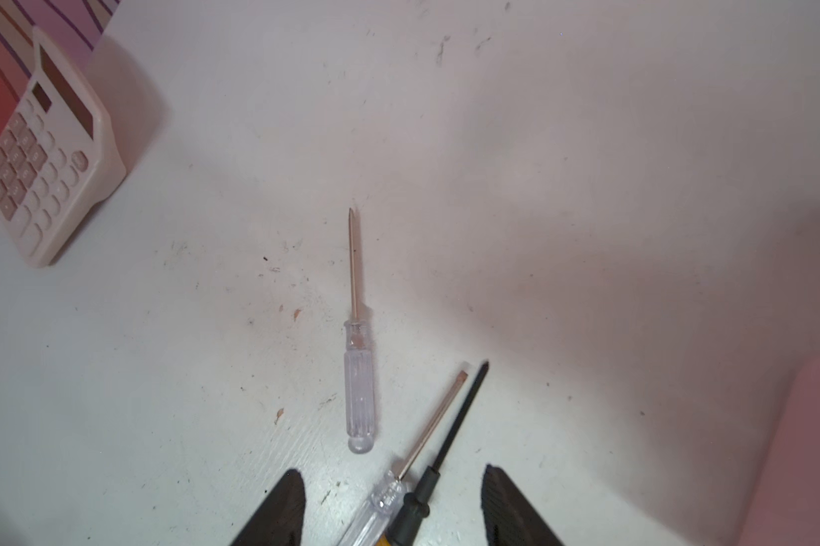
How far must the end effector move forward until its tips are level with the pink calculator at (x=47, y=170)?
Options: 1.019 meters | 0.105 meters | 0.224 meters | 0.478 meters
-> 0.224 meters
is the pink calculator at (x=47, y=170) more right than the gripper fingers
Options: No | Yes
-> No
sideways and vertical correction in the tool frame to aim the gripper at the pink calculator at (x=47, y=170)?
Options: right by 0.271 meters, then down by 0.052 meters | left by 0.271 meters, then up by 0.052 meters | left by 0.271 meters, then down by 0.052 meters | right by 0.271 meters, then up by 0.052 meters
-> left by 0.271 meters, then up by 0.052 meters
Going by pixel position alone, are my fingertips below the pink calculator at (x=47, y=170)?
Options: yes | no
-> yes
